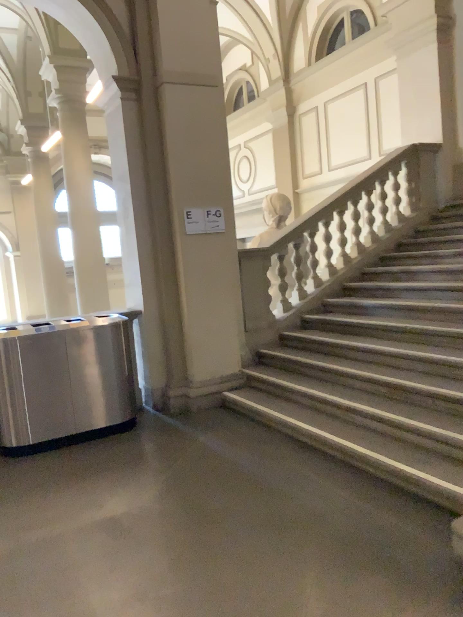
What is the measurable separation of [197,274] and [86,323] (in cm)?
115

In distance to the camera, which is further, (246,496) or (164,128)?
(164,128)

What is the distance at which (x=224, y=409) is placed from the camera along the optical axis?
16.4 ft

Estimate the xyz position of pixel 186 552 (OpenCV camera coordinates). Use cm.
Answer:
(-23, 122, 258)

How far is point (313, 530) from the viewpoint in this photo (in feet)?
8.77

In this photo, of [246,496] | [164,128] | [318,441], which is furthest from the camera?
[164,128]

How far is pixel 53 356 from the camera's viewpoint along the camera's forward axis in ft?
13.9

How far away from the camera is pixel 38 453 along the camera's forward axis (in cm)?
416

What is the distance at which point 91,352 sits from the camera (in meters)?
4.40

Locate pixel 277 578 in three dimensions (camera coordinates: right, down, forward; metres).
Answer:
(0.20, 1.22, 2.31)

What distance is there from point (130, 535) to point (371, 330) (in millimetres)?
2994

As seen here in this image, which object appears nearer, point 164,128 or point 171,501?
point 171,501

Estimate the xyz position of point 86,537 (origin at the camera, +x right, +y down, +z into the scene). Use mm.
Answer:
(-791, 1255, 2811)

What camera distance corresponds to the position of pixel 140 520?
294cm

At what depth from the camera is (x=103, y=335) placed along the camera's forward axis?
4445mm

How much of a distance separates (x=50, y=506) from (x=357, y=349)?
2814 mm

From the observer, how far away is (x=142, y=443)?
167 inches

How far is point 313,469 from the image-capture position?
3422mm

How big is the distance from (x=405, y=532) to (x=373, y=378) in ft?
5.45

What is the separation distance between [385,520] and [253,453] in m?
1.28

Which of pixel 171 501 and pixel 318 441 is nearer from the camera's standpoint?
pixel 171 501

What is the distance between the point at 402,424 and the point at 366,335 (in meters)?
1.53

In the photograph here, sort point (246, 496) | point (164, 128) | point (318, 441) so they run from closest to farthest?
point (246, 496)
point (318, 441)
point (164, 128)
